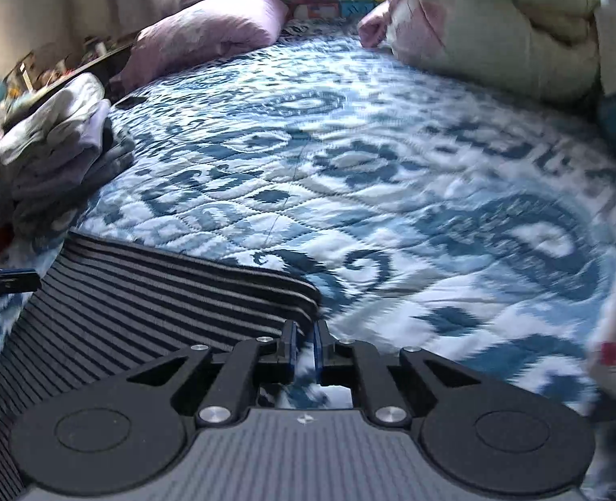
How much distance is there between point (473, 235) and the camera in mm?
240

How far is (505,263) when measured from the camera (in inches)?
8.46

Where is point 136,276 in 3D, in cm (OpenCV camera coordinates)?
(-15.1, 2.2, 23.6)

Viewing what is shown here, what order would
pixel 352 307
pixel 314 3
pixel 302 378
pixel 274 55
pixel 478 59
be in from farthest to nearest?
pixel 314 3
pixel 274 55
pixel 478 59
pixel 352 307
pixel 302 378

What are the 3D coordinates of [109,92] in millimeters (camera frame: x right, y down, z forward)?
(-1070, -870, 1209)

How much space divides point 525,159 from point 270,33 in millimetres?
1078

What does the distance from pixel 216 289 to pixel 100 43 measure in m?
2.029

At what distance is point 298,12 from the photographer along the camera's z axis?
1.236 meters

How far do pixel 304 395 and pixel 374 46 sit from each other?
1064mm

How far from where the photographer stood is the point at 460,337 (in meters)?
0.180

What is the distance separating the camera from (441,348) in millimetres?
177

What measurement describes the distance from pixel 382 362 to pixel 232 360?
0.043 meters

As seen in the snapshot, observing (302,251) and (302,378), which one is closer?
(302,378)

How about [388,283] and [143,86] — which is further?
[143,86]

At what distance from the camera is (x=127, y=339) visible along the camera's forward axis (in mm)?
194

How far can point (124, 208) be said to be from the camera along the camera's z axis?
1.052 ft

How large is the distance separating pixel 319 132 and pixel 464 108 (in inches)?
10.81

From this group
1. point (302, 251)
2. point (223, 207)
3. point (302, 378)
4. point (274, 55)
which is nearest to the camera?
point (302, 378)

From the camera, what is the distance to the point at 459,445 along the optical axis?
4.2 centimetres

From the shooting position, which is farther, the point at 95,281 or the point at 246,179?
the point at 246,179

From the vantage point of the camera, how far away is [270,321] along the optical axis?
0.197 m

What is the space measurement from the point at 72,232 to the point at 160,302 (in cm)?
18.0

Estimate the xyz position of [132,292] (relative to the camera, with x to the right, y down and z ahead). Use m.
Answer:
(-0.149, 0.035, 0.225)
